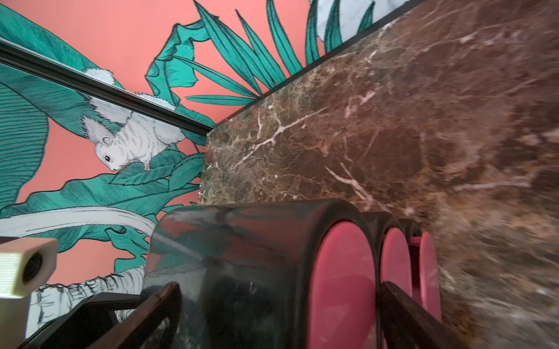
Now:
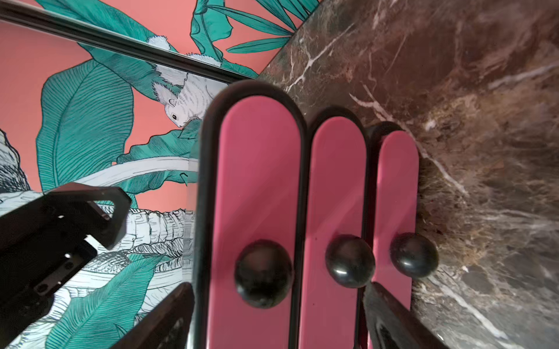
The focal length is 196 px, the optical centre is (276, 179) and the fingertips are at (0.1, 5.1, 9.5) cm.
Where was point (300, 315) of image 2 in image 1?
out of view
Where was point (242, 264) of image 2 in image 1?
out of view
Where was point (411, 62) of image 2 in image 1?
[385, 154]
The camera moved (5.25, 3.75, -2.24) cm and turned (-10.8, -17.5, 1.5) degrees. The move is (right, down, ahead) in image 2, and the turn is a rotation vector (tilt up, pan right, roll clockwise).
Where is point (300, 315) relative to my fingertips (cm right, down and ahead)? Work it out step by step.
Same point in image 1: out of view, so can't triangulate
Depth ~ 12.5 cm
Right of the camera ~ 1.5 cm
Down from the camera ~ 8.1 cm
Offset = (right, down, depth) - fingertips = (1.5, 8.1, 12.5) - (0.1, 5.1, 9.5) = (1.4, 3.0, 3.0) cm
Between the fingers? no
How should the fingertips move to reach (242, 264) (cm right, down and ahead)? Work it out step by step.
Same point in image 1: out of view, so can't triangulate
Depth ~ 10.0 cm
Right of the camera ~ -1.8 cm
Down from the camera ~ 4.1 cm
Offset = (right, down, depth) - fingertips = (-1.8, 4.1, 10.0) - (0.1, 5.1, 9.5) = (-1.9, -1.0, 0.5) cm
Between the fingers? maybe
